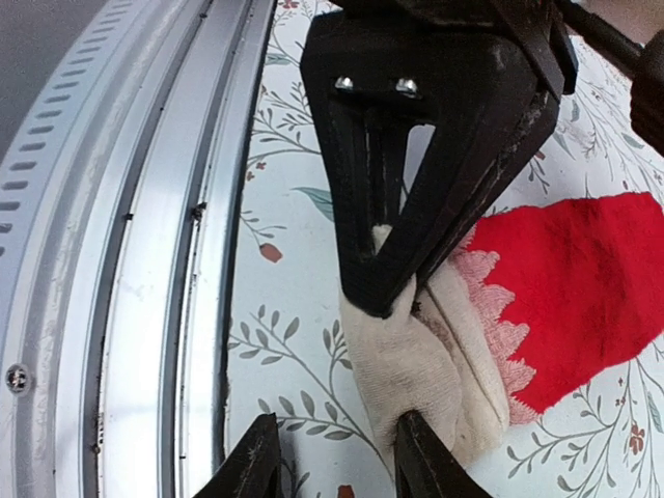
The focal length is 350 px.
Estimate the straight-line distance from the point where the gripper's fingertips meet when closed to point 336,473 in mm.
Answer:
20

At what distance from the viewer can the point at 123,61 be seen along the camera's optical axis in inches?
6.10

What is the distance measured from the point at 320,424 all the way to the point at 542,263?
107 mm

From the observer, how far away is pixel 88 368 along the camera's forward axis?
0.096 m

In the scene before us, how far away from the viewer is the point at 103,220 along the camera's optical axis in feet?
0.386

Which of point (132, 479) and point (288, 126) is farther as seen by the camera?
point (288, 126)

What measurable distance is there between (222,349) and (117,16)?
230 millimetres

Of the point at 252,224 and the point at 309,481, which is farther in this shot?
the point at 252,224

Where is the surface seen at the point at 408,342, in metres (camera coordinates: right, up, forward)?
(0.021, -0.028, 0.097)

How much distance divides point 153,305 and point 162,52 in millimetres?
143

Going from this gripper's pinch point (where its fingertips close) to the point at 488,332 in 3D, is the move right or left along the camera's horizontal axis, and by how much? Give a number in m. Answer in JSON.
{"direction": "right", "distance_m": 0.053}

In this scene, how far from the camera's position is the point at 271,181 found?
137 mm

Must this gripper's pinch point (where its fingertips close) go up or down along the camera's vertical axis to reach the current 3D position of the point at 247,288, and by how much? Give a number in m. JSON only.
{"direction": "up", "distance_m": 0.038}

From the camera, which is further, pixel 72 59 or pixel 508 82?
pixel 72 59

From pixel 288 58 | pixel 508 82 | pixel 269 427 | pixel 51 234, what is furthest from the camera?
pixel 288 58

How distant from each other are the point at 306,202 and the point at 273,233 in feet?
0.061

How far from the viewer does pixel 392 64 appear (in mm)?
74

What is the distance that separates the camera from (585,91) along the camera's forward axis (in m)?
0.224

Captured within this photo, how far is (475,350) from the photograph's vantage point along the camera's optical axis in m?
0.104

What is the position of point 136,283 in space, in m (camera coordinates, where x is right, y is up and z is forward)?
(-0.070, -0.013, 0.111)

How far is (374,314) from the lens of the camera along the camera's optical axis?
100 mm

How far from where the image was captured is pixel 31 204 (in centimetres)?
11.4

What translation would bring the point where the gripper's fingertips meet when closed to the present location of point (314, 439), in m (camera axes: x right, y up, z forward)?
(-0.007, -0.008, 0.007)

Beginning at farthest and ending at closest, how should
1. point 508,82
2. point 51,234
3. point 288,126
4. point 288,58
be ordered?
point 288,58 → point 288,126 → point 51,234 → point 508,82

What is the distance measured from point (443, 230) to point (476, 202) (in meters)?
0.013

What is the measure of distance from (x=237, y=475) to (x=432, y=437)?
1.81 inches

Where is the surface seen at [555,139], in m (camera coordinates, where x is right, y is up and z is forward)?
(0.138, 0.066, 0.183)
